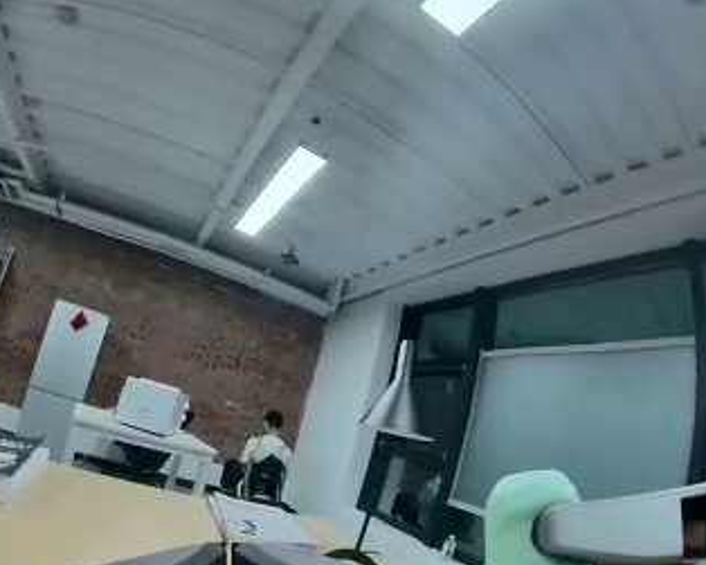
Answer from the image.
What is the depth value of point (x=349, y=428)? about 10.9 feet
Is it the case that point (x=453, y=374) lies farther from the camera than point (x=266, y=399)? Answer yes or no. no
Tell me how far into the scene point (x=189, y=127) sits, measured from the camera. about 7.8 feet
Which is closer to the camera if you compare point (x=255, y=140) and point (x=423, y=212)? point (x=255, y=140)
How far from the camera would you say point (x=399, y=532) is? about 8.3 feet
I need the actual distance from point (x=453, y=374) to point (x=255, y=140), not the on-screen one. about 8.2 feet
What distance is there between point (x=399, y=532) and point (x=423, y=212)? about 8.8 feet
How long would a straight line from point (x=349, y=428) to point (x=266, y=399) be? about 3.9 feet
